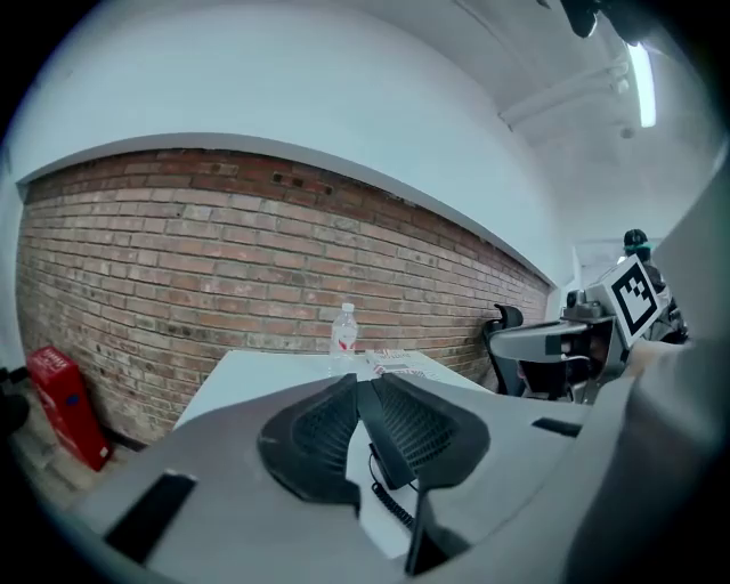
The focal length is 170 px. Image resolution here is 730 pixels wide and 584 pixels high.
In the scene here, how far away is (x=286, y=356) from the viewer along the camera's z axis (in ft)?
1.841

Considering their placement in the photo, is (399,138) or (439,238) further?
(439,238)

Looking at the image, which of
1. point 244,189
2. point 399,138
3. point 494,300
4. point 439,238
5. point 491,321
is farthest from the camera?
point 494,300

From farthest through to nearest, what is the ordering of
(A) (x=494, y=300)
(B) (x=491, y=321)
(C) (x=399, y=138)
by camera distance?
(A) (x=494, y=300) > (B) (x=491, y=321) > (C) (x=399, y=138)

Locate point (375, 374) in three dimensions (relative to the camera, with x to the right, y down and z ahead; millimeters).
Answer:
(32, 279, 536)

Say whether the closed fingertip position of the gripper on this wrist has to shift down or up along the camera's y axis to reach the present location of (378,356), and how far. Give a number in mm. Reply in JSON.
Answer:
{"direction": "down", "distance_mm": 190}

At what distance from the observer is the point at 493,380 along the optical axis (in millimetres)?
1247

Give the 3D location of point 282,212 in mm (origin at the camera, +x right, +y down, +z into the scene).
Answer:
(-296, -276, 546)

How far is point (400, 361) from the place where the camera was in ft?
1.947

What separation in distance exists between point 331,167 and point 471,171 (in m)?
0.706

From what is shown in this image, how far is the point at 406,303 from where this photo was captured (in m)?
0.773

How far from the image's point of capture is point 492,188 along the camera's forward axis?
77.5 cm

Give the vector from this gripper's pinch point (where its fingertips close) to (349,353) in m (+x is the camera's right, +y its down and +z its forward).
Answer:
(-0.053, 0.118, 0.344)

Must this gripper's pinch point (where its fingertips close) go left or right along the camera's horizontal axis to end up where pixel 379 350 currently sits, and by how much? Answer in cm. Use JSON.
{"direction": "right", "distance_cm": 4.4}

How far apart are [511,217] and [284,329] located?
141.4cm

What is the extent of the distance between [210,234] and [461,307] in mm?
1222

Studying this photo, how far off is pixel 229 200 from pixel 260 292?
34.9 cm

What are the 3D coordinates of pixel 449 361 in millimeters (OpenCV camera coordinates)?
(502, 423, 933)

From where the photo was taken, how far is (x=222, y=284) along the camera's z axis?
19.19 inches

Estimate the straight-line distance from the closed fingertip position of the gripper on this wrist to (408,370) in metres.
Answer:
0.484

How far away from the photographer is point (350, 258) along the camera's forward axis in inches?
25.84

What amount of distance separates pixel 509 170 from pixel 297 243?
146.3cm

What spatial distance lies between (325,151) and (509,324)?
4.023 feet

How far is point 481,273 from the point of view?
39.29 inches

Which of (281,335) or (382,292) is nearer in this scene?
(281,335)

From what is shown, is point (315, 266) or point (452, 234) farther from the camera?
point (452, 234)

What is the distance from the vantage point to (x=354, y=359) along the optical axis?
63.1cm
